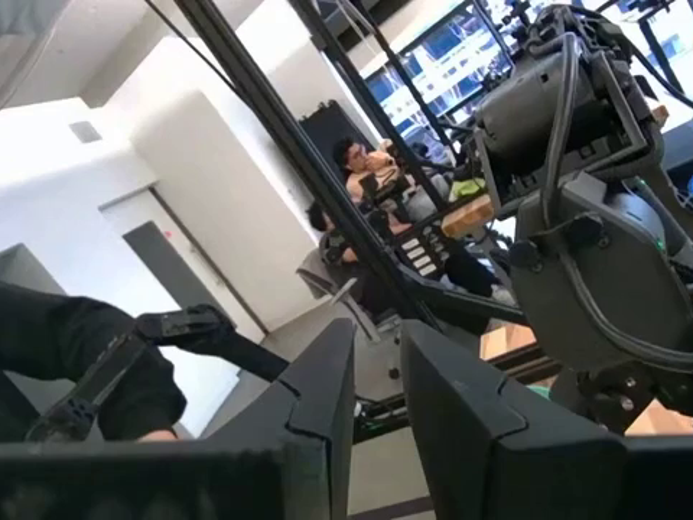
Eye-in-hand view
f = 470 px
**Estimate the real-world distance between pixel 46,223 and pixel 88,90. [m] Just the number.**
1.51

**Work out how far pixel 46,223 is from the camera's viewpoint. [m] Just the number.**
3.79

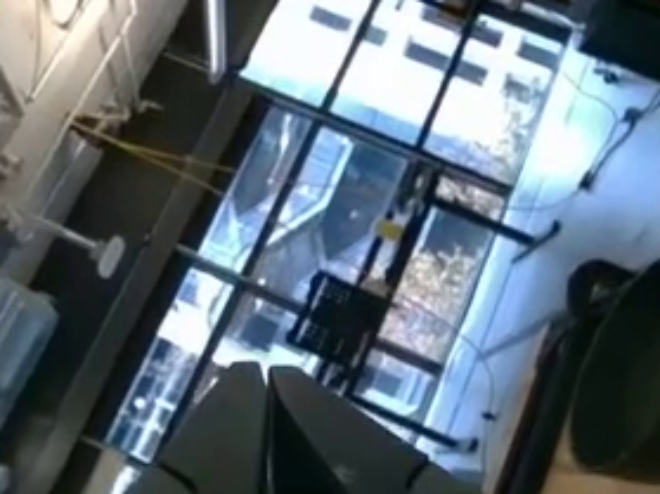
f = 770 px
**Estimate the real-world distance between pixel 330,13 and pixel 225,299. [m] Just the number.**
1.97

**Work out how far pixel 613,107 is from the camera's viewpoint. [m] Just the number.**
4.29

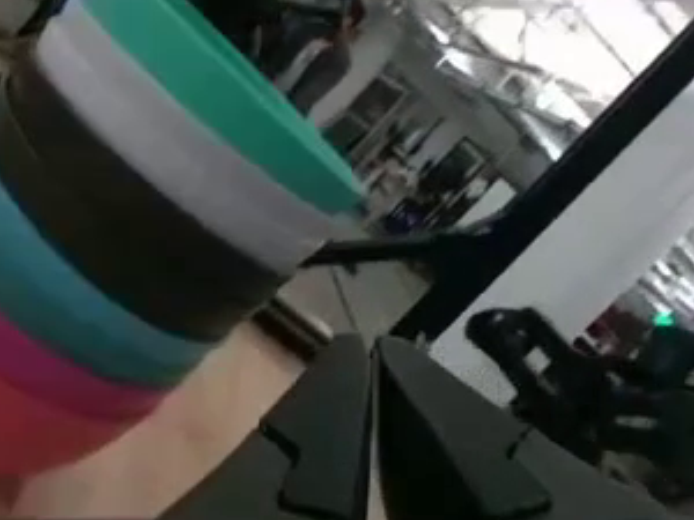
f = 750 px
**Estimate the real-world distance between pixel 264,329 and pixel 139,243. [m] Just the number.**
0.32

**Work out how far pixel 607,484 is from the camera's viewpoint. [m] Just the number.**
0.06

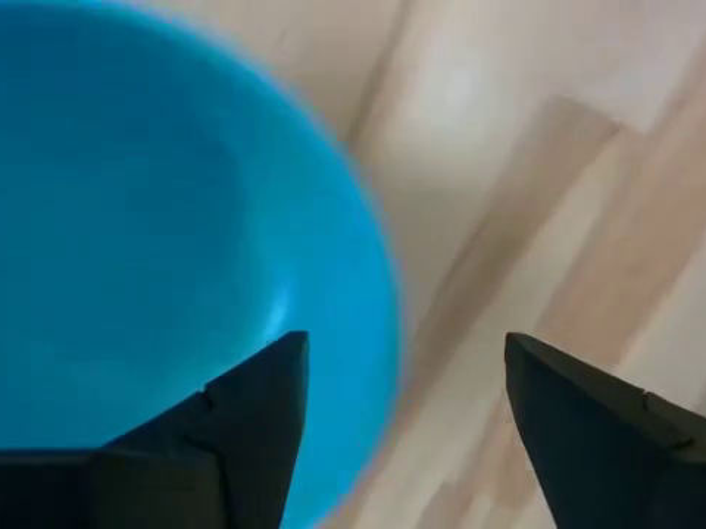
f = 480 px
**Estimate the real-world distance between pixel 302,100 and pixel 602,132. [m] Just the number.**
0.11

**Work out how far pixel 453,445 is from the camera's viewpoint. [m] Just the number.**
0.21

